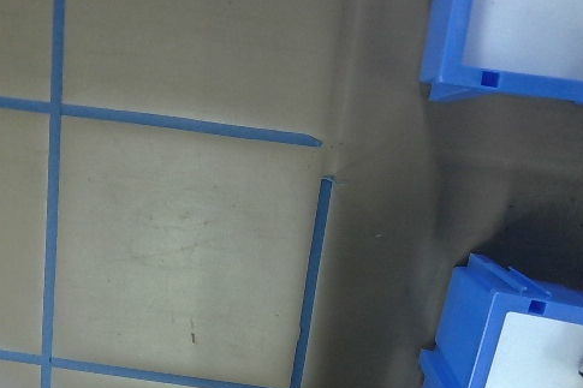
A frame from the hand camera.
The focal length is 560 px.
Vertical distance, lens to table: 49.2 cm
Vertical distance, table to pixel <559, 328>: 1.7 cm
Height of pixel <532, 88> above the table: 12.8 cm
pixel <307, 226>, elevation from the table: 0.0 cm
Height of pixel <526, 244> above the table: 0.0 cm
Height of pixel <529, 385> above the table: 1.8 cm
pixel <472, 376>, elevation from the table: 13.3 cm
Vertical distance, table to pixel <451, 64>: 13.3 cm
